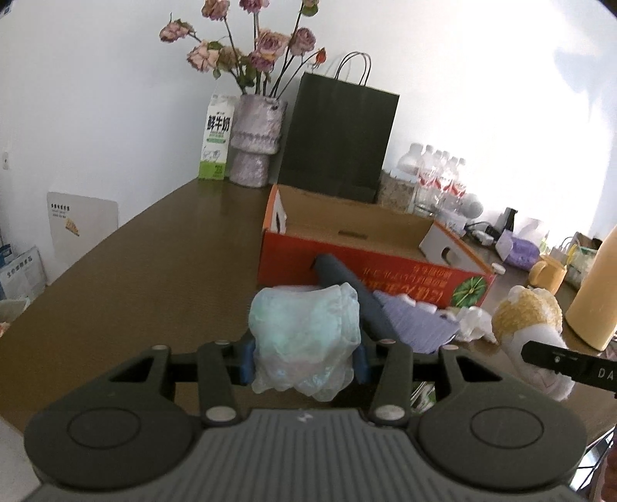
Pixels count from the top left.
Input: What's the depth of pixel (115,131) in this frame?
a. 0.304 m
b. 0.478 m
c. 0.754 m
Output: c
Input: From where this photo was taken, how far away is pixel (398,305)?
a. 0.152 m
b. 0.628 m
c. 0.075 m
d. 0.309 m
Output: d
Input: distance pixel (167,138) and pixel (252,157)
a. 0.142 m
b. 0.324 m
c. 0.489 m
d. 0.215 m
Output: b
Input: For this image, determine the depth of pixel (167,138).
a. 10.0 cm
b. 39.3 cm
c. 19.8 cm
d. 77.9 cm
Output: d
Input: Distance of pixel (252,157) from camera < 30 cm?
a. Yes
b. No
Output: b
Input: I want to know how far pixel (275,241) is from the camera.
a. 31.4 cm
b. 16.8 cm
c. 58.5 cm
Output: a
